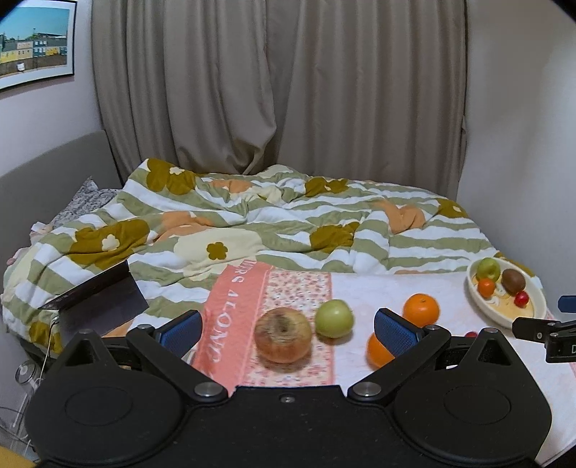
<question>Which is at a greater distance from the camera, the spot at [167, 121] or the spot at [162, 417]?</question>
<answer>the spot at [167, 121]</answer>
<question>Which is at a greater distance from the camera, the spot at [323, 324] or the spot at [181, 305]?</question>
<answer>the spot at [181, 305]</answer>
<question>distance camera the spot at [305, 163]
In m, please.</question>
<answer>about 1.49 meters</answer>
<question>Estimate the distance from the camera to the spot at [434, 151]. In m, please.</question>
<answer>about 1.37 meters</answer>
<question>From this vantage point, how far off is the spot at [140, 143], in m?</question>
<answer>about 1.33 meters</answer>
